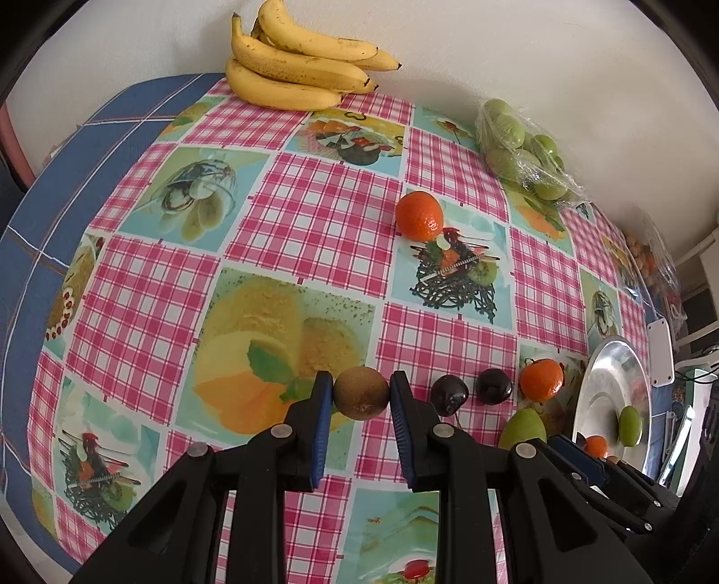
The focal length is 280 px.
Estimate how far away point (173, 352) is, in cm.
15.4
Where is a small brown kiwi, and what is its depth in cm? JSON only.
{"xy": [361, 399], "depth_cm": 11.1}
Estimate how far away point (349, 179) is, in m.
0.231
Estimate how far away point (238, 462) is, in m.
0.067
